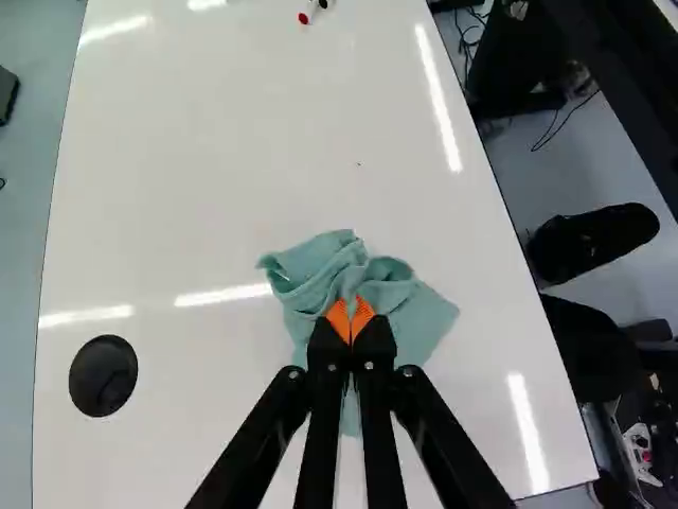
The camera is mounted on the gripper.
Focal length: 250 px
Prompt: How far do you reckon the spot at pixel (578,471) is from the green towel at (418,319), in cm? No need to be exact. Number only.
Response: 21

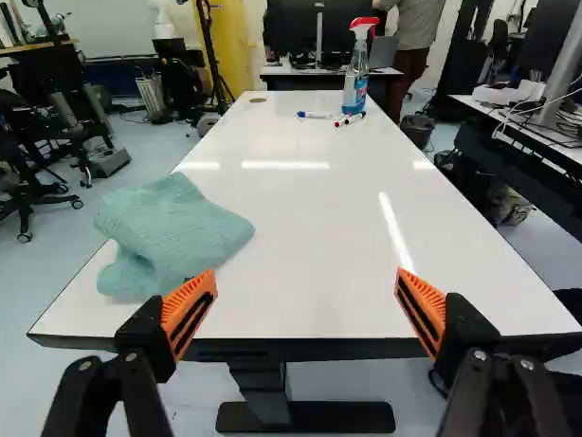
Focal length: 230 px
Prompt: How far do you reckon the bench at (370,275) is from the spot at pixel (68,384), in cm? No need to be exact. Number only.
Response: 26

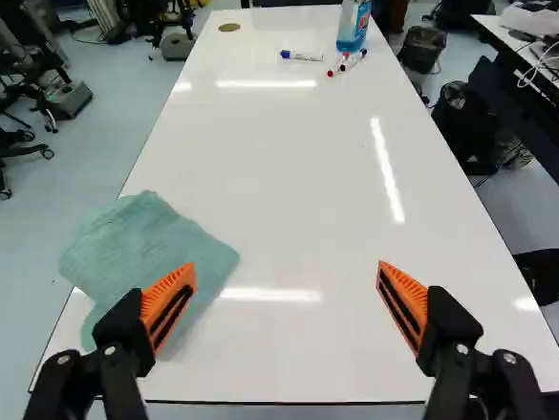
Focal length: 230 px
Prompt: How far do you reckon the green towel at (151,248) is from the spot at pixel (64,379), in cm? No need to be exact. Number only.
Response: 21

